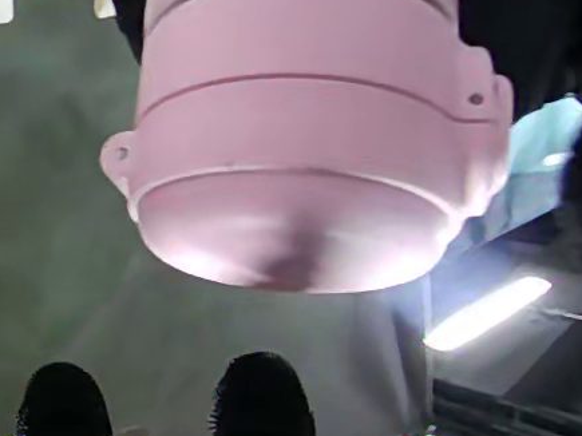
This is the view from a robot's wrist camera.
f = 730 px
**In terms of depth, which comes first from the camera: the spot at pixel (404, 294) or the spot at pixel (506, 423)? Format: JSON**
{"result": "spot at pixel (404, 294)"}

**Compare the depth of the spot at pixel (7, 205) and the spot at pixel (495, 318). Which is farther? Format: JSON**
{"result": "spot at pixel (495, 318)"}

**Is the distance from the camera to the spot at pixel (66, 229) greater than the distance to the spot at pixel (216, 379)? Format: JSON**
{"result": false}

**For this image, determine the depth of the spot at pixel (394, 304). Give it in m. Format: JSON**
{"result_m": 1.53}

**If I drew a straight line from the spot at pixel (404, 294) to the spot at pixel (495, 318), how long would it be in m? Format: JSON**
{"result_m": 2.40}

